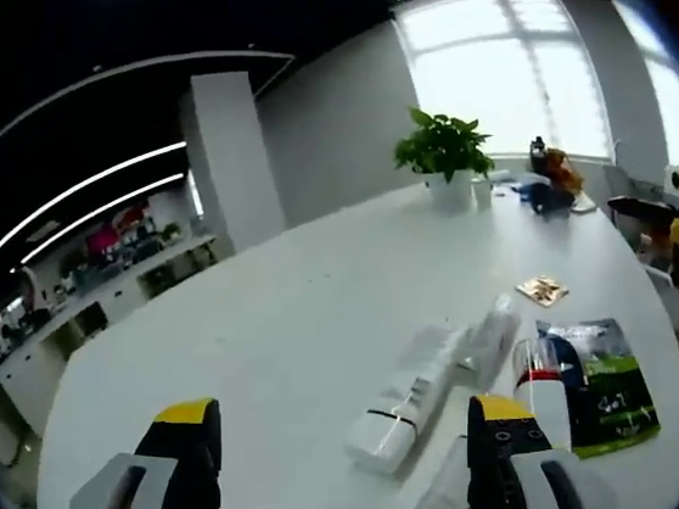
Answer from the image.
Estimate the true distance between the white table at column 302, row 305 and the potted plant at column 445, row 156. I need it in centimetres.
roughly 69.7 cm

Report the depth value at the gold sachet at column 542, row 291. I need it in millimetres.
roughly 269 mm

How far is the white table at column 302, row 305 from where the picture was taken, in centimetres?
roughly 41.4 cm

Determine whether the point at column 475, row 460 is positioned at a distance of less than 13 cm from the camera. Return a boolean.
true

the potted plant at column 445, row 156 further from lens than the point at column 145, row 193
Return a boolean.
false

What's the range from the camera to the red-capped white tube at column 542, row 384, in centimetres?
roughly 11.8 cm

